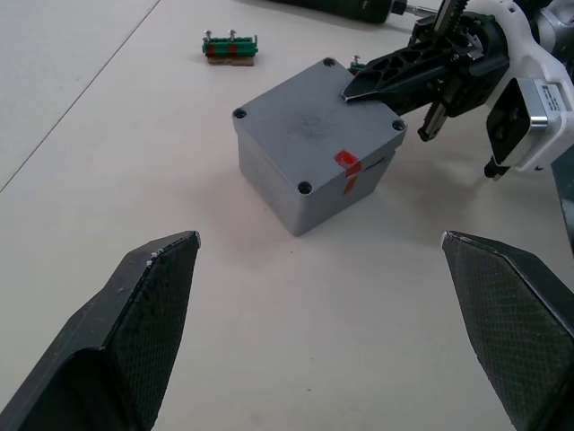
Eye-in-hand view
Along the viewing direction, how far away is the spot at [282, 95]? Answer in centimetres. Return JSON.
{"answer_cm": 21.2}
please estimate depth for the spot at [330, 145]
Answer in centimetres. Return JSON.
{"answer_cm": 19.6}
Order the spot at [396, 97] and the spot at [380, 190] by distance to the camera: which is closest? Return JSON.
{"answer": "spot at [396, 97]"}
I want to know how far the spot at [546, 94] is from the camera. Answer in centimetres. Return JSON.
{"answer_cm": 16.7}
